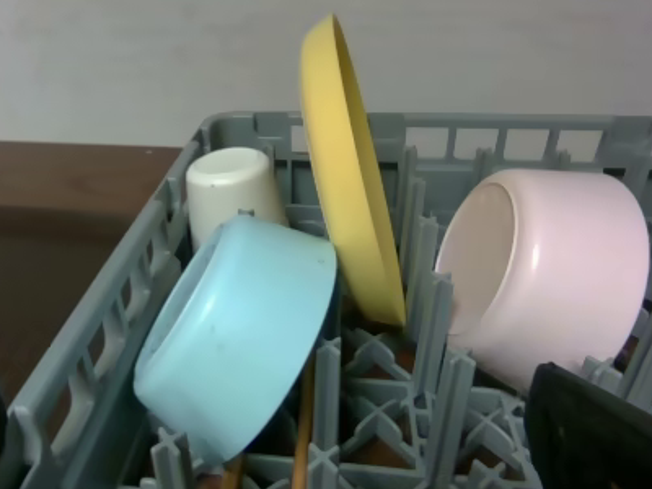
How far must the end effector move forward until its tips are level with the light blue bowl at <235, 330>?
approx. 9.6 cm
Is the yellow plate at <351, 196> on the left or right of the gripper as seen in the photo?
right
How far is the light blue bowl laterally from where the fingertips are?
left 0.8 cm
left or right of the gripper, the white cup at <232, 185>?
left
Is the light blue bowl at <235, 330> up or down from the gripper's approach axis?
down
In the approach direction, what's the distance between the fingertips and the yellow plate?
approx. 14.7 cm
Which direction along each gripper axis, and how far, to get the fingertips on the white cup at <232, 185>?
left 1.5 cm, then down 4.5 cm, then forward 23.5 cm
